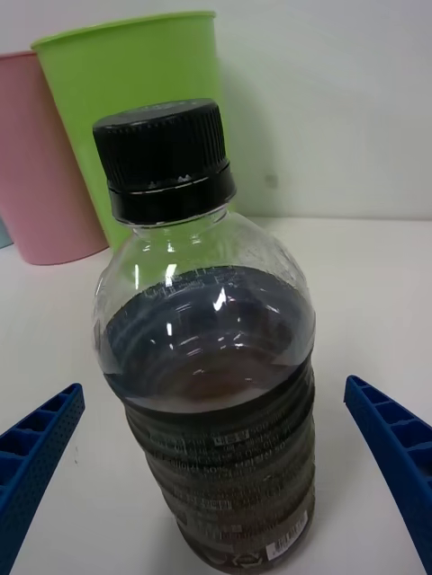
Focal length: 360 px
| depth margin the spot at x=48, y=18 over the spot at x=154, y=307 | 34.0 cm. |
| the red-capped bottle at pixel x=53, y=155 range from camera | No red-capped bottle in this image. |
